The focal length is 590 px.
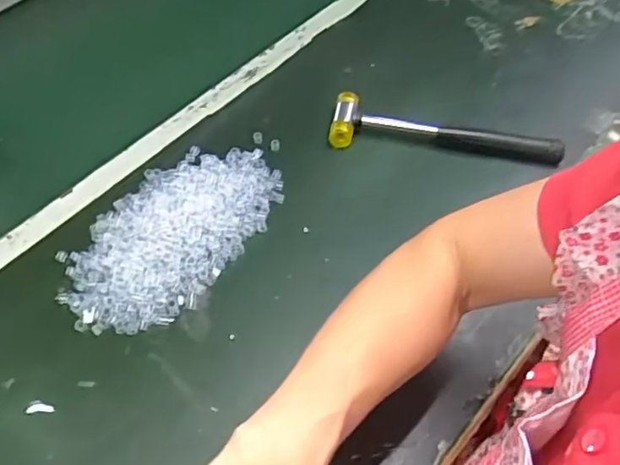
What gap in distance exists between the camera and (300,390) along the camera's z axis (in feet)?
1.125

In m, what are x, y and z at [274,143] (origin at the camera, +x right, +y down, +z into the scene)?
(-0.037, -0.093, 0.616)

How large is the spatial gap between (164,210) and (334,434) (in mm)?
306

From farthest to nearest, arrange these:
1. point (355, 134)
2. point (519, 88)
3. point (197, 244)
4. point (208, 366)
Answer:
point (519, 88)
point (355, 134)
point (197, 244)
point (208, 366)

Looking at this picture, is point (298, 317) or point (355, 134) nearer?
point (298, 317)

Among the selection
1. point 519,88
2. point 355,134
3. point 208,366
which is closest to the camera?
point 208,366

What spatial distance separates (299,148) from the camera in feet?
2.078

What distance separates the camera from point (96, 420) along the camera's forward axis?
1.522 ft

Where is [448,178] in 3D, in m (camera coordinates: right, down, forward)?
(0.144, -0.056, 0.617)

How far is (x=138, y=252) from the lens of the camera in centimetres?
53.2

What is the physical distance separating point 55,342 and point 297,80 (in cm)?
37.6

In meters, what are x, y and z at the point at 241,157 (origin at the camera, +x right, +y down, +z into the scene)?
(-0.070, -0.076, 0.600)

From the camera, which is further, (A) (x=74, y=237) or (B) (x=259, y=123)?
(B) (x=259, y=123)

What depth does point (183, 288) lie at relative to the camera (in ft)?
1.715

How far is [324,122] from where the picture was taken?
2.141ft

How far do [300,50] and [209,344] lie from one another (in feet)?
1.231

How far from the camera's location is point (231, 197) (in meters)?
0.568

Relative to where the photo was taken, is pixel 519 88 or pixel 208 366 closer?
pixel 208 366

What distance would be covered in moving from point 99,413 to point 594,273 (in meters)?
0.373

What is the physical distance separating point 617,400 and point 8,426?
43.1 cm

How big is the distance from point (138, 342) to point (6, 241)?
184mm

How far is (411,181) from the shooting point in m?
0.617

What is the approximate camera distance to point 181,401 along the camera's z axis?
470 mm
